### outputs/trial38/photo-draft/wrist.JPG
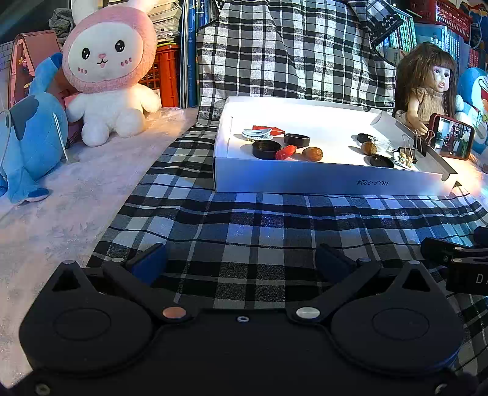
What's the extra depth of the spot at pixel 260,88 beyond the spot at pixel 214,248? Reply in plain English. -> The depth offset of the spot at pixel 260,88 relative to the spot at pixel 214,248 is 21.2 centimeters.
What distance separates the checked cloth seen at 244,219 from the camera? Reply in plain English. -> Judging by eye, the checked cloth seen at 244,219 is 17.9 centimeters from the camera.
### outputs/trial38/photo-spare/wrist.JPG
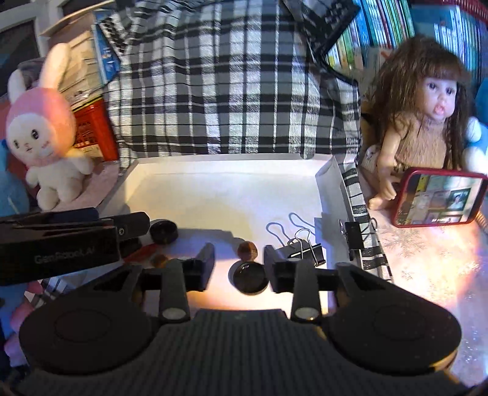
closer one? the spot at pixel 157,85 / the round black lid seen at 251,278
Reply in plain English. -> In this photo, of the spot at pixel 157,85 and the round black lid seen at 251,278, the one closer to the camera is the round black lid seen at 251,278.
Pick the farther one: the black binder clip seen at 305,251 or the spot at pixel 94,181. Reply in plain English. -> Between the black binder clip seen at 305,251 and the spot at pixel 94,181, the object deeper in the scene is the spot at pixel 94,181.
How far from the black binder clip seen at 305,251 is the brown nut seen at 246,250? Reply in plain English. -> The straight-line distance between the brown nut seen at 246,250 and the black binder clip seen at 305,251 is 5.8 centimeters.
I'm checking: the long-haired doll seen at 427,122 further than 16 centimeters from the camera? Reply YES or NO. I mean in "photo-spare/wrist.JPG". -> YES
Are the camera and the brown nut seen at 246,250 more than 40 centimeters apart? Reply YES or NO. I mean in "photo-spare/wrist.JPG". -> NO
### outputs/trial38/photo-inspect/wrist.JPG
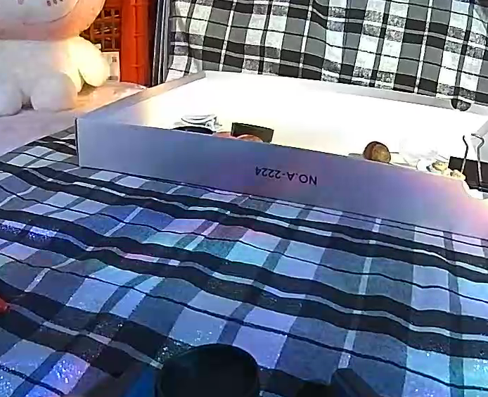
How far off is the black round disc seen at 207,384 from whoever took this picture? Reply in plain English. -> The depth of the black round disc seen at 207,384 is 15.9 centimeters.
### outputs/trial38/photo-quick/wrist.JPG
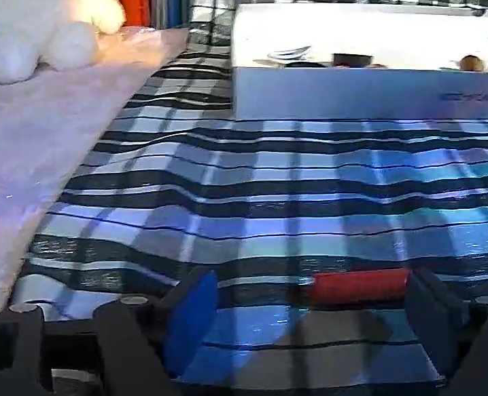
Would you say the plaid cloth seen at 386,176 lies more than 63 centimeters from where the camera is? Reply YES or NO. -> NO
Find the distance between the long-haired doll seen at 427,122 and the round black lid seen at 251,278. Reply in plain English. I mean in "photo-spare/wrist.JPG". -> The estimated distance from the round black lid seen at 251,278 to the long-haired doll seen at 427,122 is 29.4 centimeters.
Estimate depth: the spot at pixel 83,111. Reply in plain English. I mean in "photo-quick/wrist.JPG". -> From where the picture was taken, the spot at pixel 83,111 is about 35.5 centimeters away.
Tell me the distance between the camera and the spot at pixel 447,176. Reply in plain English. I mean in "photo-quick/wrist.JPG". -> Along the camera's viewing axis, the spot at pixel 447,176 is 25.0 centimeters out.
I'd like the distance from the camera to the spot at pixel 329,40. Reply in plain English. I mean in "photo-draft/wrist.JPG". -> The spot at pixel 329,40 lies at roughly 34.6 centimeters from the camera.
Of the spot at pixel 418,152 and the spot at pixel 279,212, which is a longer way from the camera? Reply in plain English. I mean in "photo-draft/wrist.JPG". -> Looking at the spot at pixel 418,152 and the spot at pixel 279,212, the one further back is the spot at pixel 418,152.
